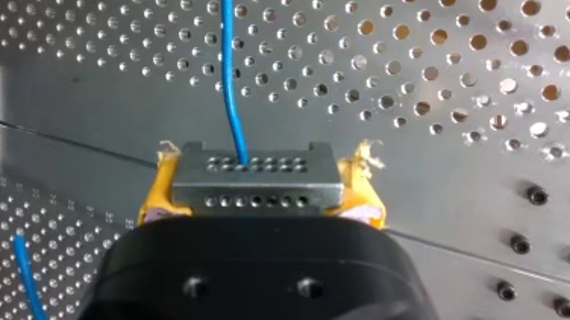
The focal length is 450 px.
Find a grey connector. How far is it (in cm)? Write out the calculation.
Location: (256, 173)
Edges: (175, 177), (340, 179)
Size in pixels = sqrt((340 - 175)^2 + (179 - 177)^2) = 165 px
True size ≈ 4.3 cm
Distance = focal length * true size / size in pixels = 450 * 4.3 / 165 = 11.7 cm
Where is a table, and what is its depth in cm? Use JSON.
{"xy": [428, 70], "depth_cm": 25.7}
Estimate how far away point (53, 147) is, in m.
0.382
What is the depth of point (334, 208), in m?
0.117
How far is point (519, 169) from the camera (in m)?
0.249
